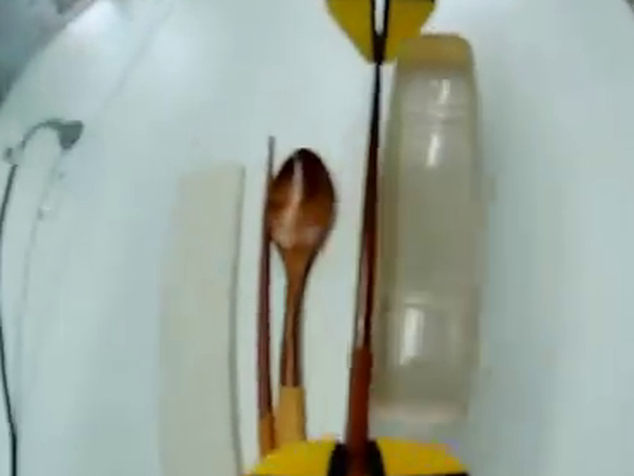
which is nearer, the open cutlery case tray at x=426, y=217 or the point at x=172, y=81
The open cutlery case tray at x=426, y=217 is closer to the camera.

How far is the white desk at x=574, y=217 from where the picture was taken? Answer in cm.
It's roughly 16.5 centimeters from the lens.

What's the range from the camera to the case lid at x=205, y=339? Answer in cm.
The camera is 19.8 centimeters from the case lid at x=205, y=339.

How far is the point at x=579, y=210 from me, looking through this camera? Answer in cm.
About 16.6 centimeters.

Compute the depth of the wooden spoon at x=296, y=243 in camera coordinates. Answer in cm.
The depth is 19.4 centimeters.

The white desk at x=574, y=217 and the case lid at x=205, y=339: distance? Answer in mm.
Around 226 millimeters.

